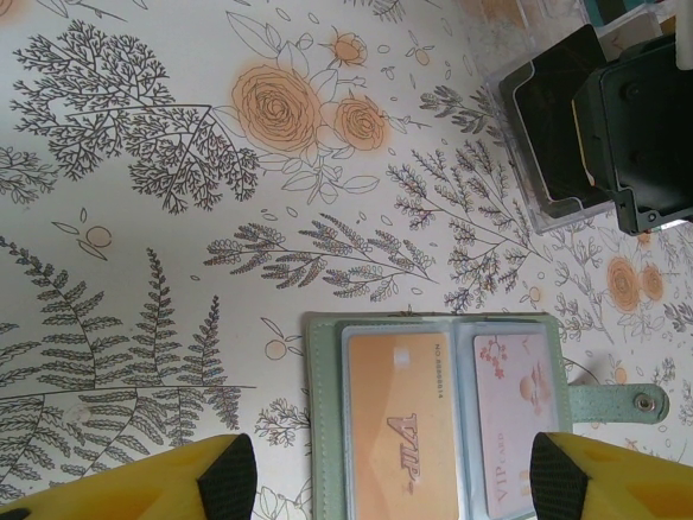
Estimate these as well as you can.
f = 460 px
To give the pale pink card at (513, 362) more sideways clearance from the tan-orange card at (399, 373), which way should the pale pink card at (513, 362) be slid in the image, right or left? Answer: right
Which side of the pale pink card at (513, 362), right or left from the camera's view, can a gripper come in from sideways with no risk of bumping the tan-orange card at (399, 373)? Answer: right
